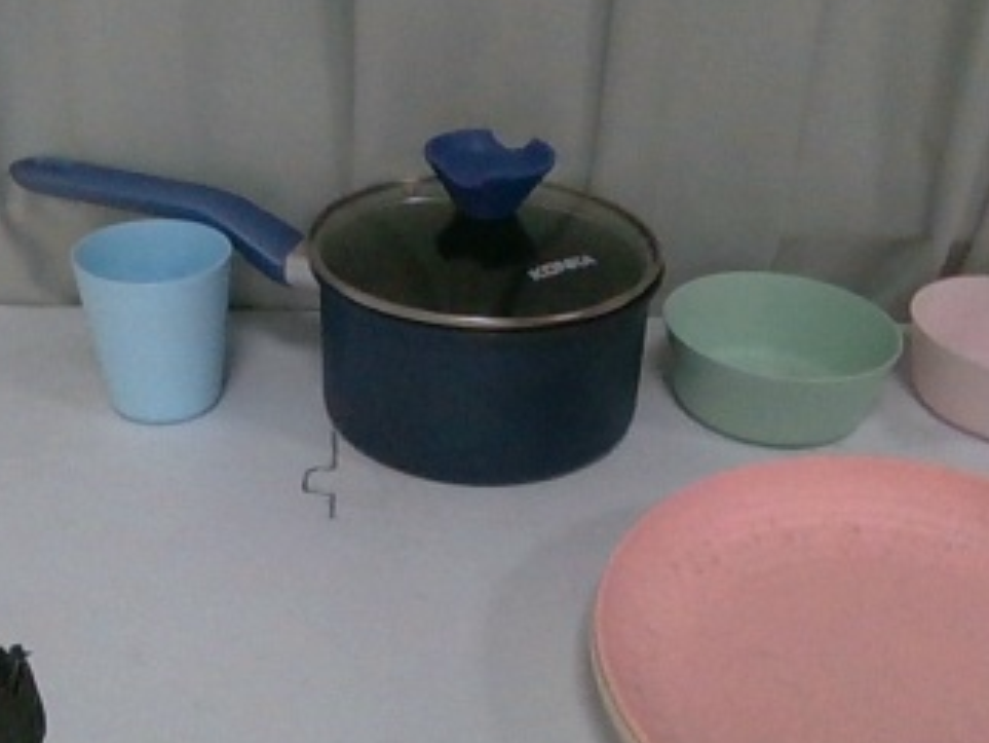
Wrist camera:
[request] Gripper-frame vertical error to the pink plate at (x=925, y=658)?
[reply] down by 24.9 cm
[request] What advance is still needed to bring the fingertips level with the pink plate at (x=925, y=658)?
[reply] ~27.8 cm
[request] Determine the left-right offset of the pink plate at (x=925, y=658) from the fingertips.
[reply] right by 19.1 cm
